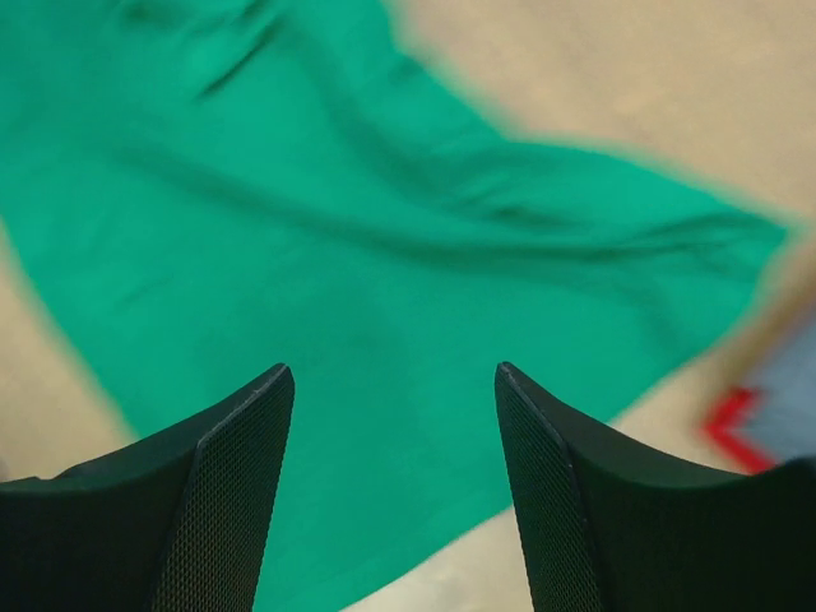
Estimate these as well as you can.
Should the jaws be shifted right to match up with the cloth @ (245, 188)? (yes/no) No.
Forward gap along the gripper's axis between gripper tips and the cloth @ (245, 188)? ~18.3 centimetres.
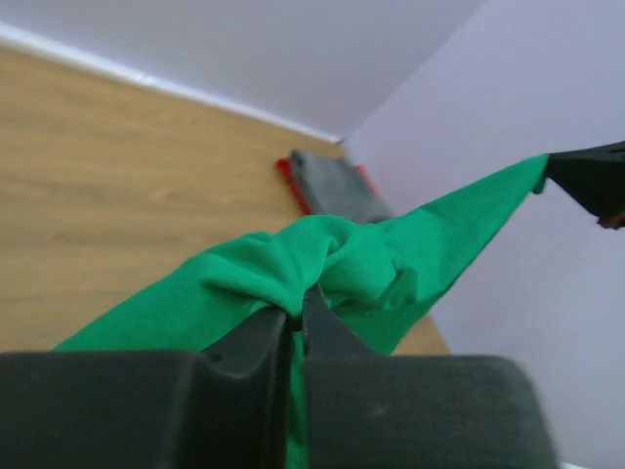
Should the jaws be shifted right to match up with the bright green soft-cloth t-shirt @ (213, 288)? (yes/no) No.
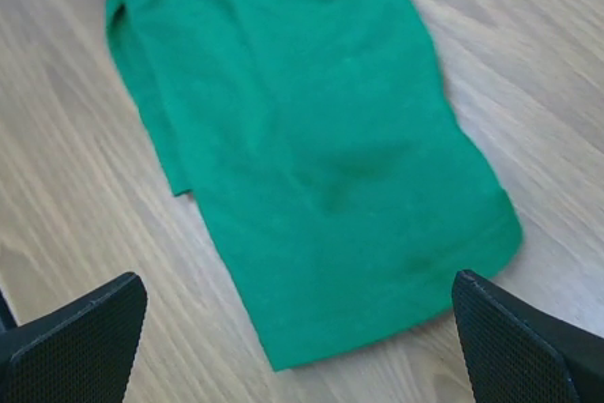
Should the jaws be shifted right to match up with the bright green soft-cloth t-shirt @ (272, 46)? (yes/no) No.
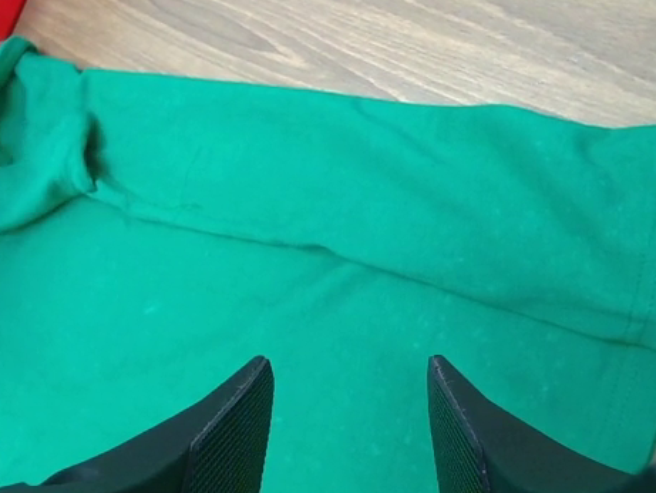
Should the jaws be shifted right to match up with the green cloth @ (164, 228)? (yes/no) No.
